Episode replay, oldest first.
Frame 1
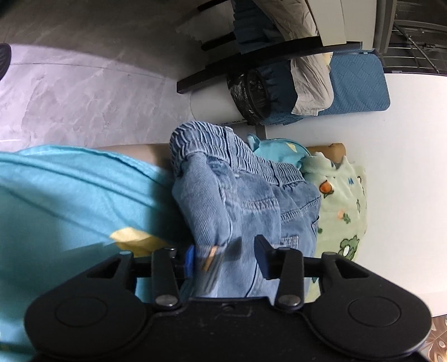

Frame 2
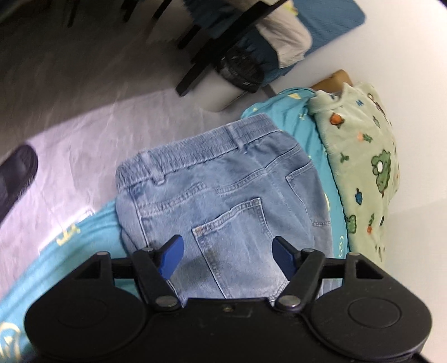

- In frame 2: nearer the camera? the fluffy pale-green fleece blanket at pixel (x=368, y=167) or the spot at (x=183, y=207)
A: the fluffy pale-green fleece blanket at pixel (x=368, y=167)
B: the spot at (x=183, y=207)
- B
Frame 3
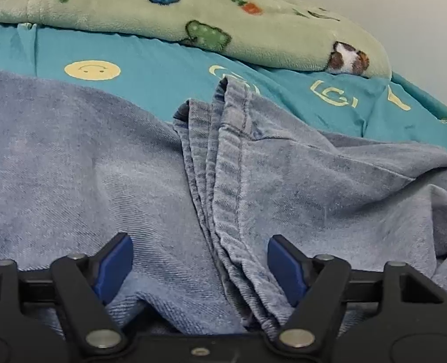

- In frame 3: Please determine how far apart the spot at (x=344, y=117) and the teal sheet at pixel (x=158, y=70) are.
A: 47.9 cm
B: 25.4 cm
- B
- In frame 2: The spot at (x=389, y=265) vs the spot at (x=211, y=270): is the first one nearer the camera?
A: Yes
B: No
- B
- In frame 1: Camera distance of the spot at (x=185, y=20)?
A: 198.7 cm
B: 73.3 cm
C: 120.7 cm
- B
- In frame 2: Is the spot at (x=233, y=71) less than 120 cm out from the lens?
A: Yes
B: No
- A
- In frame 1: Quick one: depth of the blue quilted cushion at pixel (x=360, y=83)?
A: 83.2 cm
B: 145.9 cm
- A
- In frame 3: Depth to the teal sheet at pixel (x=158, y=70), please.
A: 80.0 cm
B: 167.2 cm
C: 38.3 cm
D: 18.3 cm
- C
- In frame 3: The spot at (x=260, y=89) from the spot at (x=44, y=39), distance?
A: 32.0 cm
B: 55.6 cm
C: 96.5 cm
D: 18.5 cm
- A
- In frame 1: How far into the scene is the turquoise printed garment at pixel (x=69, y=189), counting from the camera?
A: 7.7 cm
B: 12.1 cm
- B
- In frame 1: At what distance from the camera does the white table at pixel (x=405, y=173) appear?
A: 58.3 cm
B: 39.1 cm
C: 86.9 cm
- C
